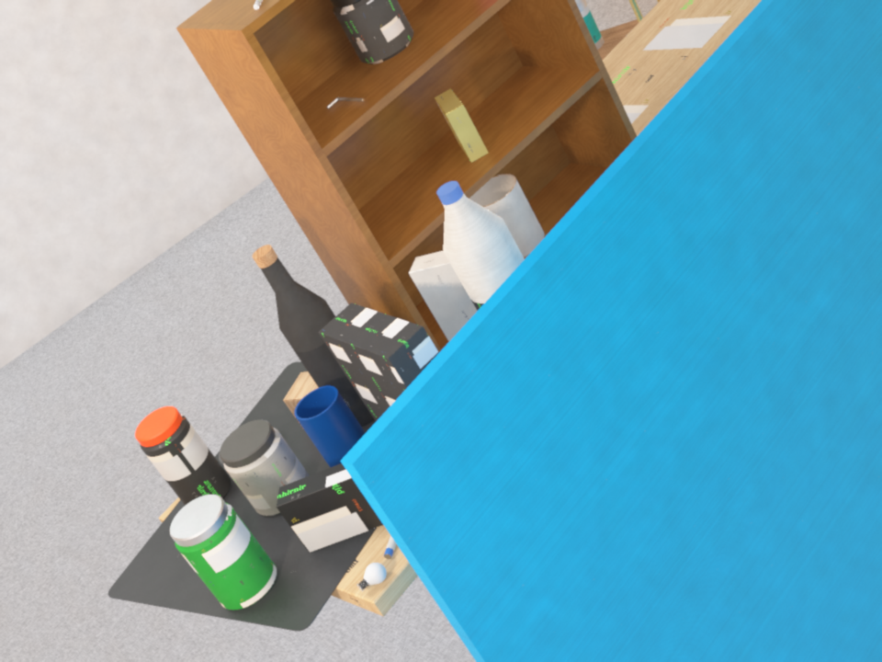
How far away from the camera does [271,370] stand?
433.3 cm

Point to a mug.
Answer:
(329, 423)

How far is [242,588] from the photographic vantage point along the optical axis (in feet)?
6.12

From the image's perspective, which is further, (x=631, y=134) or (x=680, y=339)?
(x=631, y=134)

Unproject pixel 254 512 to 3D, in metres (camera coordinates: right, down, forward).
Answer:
(-0.263, 0.256, 2.051)

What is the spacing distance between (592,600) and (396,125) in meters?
0.81

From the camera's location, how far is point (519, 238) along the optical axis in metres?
2.22

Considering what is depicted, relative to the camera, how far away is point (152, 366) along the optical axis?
471.2 centimetres

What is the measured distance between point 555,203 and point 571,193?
3.1cm

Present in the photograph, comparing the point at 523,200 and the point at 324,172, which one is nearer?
the point at 324,172

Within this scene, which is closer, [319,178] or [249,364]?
[319,178]

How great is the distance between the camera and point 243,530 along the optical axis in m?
1.86

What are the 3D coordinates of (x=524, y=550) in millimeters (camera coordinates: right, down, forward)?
(95, 251, 1660)

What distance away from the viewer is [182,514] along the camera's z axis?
186.8cm

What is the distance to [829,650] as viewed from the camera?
2.11 metres

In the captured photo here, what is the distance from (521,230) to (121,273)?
3402mm

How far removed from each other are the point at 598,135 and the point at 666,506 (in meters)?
0.70

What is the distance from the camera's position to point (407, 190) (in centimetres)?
214.8
